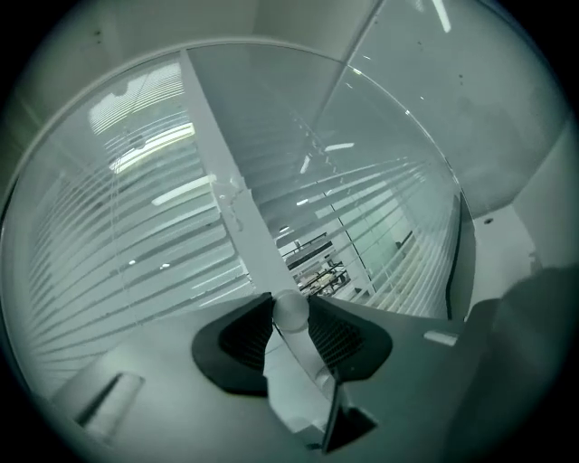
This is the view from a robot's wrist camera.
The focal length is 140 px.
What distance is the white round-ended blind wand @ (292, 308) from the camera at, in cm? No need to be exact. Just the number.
10
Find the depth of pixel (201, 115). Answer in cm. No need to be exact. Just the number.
18
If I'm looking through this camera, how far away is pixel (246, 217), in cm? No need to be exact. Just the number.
14
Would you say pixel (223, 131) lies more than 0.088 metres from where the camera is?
Yes
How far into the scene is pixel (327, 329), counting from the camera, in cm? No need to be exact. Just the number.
7
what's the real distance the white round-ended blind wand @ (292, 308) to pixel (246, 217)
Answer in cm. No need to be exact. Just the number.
10
